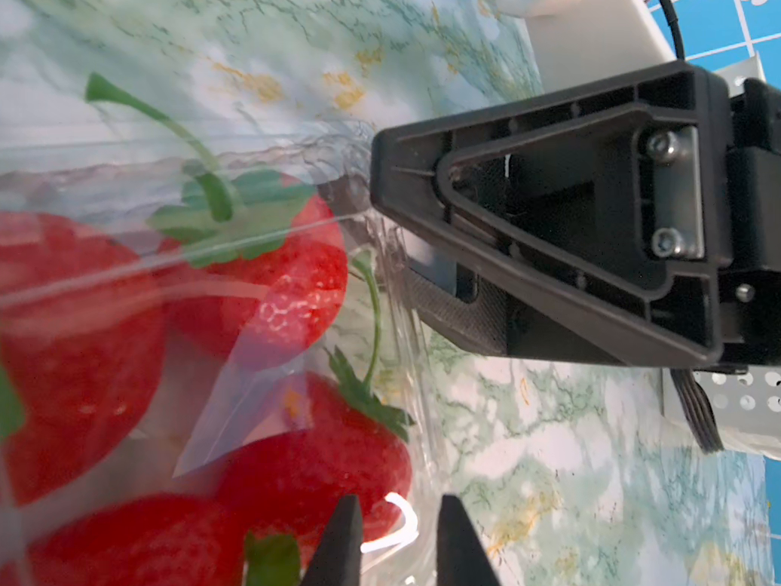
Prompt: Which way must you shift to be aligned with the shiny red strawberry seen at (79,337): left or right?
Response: left

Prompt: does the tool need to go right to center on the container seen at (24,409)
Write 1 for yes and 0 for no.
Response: 0

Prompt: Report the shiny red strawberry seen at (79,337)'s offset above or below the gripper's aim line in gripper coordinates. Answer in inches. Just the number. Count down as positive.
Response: -1.3

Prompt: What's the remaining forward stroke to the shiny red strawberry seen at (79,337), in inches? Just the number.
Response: 0.4

